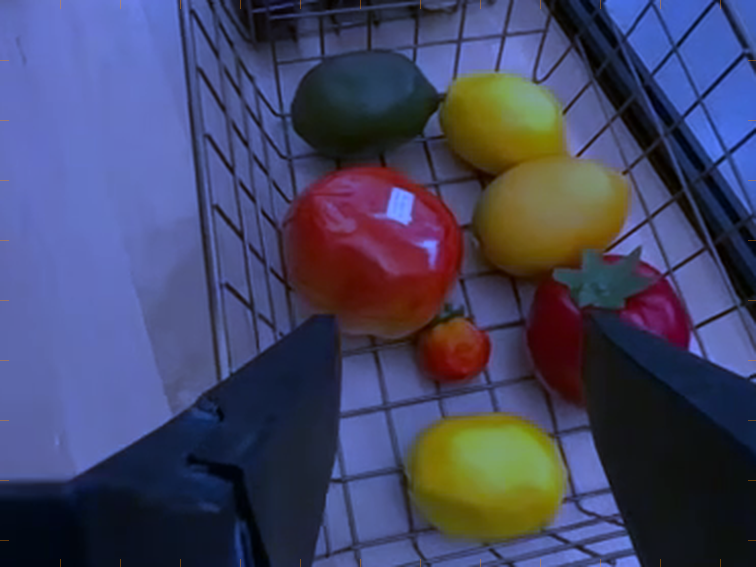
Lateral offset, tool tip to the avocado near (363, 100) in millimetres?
Left by 25 millimeters.
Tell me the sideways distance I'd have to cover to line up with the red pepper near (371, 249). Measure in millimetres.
Left by 19 millimeters.
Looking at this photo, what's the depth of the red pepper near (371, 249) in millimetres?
281 millimeters.
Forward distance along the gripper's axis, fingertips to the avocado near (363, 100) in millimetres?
244 millimeters.
